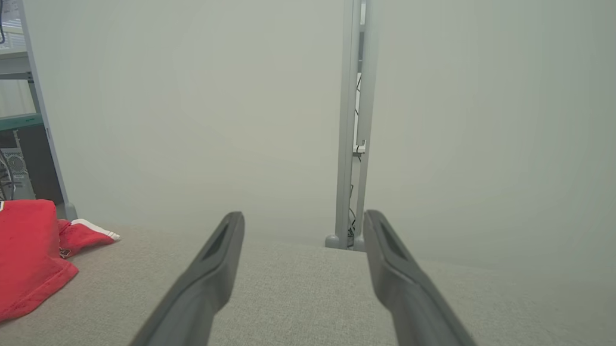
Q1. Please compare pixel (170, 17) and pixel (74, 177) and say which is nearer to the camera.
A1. Pixel (170, 17).

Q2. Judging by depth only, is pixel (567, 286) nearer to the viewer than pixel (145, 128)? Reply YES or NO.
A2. YES.

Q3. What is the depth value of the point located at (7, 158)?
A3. Approx. 149.6 cm.

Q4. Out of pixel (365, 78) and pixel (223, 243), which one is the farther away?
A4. Pixel (365, 78).

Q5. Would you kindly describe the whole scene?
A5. A gripper's two grey fingers point forward over a speckled grey surface, with red fabric lying at the left edge. Behind it stand two large pale panels with metal posts and some cabling in the gap between them. Some equipment is partly visible beyond the panels at the far left.

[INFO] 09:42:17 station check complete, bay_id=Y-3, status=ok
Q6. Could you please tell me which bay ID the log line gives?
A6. Y-3

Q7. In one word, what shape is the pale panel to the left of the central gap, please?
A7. Rectangular

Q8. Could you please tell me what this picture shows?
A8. Two gripper fingers reach over a grey, textured surface in front of pale panels, with a piece of red fabric at the left.

